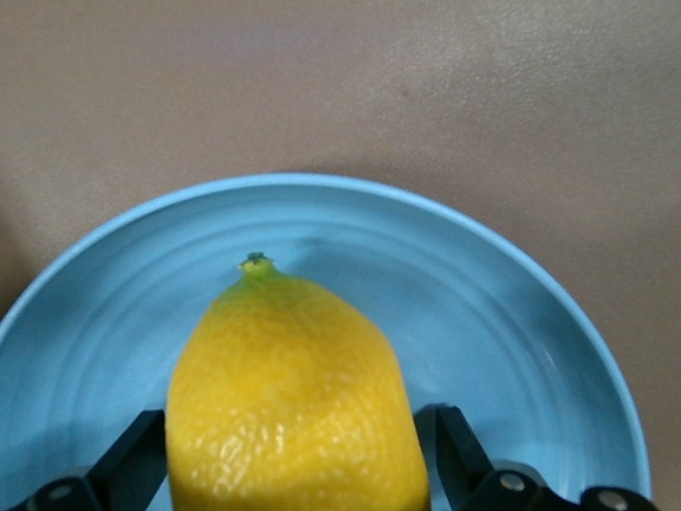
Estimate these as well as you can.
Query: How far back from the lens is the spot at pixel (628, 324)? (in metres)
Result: It's roughly 0.147 m from the lens.
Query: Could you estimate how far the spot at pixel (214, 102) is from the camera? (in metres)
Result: Approximately 0.138 m.
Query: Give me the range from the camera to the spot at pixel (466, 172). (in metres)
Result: Depth: 0.140 m.
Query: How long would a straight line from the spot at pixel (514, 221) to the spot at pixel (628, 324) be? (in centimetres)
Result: Around 5.0 cm, point to point.
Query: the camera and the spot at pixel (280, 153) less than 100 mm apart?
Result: no
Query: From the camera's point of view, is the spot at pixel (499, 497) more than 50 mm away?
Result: yes
